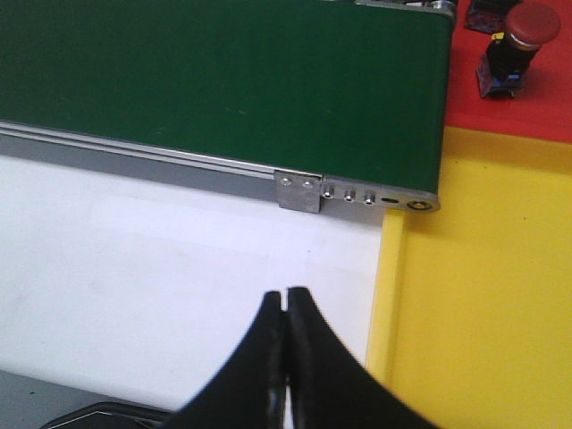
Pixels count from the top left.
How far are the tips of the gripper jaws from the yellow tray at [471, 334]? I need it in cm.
approx 24.4 cm
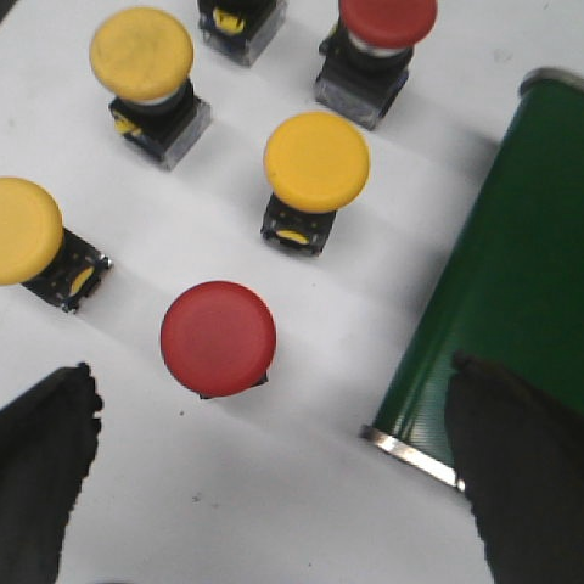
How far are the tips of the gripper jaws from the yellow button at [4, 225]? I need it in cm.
approx 13.4 cm
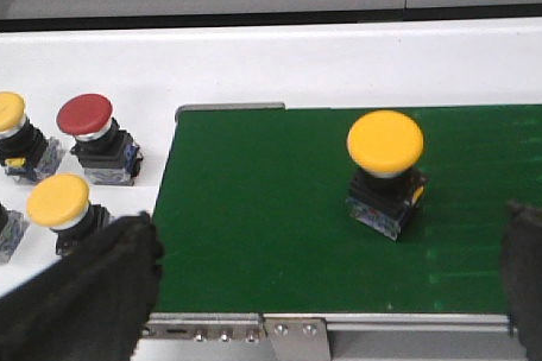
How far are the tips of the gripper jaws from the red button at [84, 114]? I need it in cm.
approx 34.1 cm
